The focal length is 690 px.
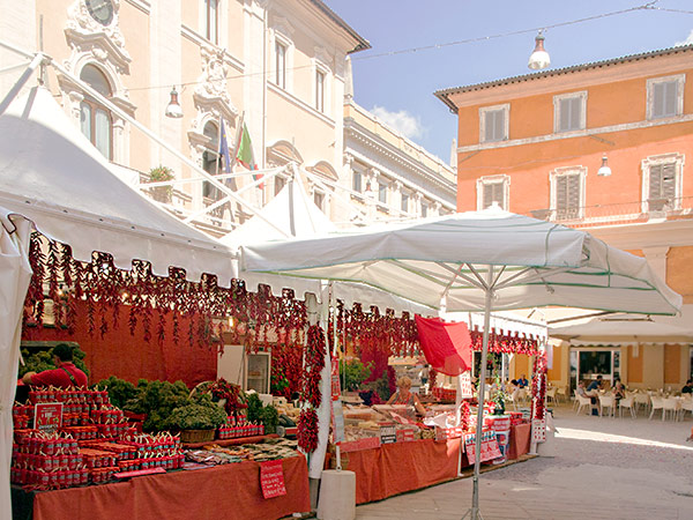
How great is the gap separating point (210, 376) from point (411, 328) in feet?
14.5

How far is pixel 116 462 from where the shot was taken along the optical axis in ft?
17.9

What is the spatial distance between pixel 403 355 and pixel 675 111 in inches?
759

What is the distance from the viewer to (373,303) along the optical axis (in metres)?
8.01

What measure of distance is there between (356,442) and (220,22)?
44.5 feet

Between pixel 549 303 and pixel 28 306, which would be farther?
pixel 549 303

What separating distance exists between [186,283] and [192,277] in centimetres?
32

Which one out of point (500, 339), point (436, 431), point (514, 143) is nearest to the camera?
point (436, 431)

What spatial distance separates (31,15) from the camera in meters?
12.4

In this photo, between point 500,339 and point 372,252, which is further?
point 500,339

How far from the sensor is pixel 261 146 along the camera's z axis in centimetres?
1870

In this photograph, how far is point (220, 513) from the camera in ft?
19.3

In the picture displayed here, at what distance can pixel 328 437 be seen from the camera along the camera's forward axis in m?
7.02

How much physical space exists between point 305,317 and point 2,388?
3515mm

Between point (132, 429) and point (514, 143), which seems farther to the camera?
point (514, 143)

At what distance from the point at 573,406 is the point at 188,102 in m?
15.8

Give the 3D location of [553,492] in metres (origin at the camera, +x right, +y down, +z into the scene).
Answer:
(2.63, 2.96, 8.71)

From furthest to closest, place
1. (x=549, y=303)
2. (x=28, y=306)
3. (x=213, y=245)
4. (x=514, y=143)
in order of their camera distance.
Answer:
(x=514, y=143), (x=549, y=303), (x=213, y=245), (x=28, y=306)

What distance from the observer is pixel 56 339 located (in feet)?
32.0

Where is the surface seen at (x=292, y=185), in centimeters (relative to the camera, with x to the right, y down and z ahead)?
(-65, -90, 832)

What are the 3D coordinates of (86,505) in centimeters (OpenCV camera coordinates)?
(-187, 176, 493)

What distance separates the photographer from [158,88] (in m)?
15.5

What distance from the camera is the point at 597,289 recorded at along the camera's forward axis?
6.87 metres
